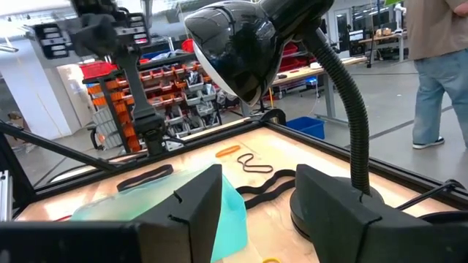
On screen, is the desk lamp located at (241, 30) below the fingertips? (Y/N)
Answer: N
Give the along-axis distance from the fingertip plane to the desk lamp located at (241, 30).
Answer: 17.8cm
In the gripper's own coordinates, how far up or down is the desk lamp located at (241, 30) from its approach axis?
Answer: up: 7.0cm
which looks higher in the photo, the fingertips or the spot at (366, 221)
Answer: the fingertips
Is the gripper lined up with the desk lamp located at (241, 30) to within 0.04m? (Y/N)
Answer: N
